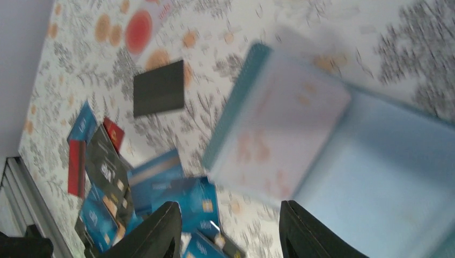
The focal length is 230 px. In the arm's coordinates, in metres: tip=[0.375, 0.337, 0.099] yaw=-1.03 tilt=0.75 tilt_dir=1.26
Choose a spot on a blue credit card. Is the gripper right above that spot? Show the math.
Blue credit card: pixel (82, 130)
Where the gripper would land: (292, 189)
Gap right in the image ≈ -0.321 m
Gap up in the image ≈ 0.061 m
Image right, in the arm's axes = (cos(yaw), sin(yaw)) = (cos(-1.03), sin(-1.03)) = (0.515, -0.857)
Image up, in the arm's axes = (-sin(yaw), cos(yaw)) = (0.857, 0.515)
Move = gap right * image right + gap up * image up = -0.321 * (0.515, -0.857) + 0.061 * (0.857, 0.515) = (-0.113, 0.307) m
Goal = tip + move = (0.375, 0.337) + (-0.113, 0.307) = (0.262, 0.644) m
Distance to move = sqrt((-0.113)^2 + 0.307^2) = 0.327 m
Lined up (within 0.02 m)? 0.327 >= 0.02, so no
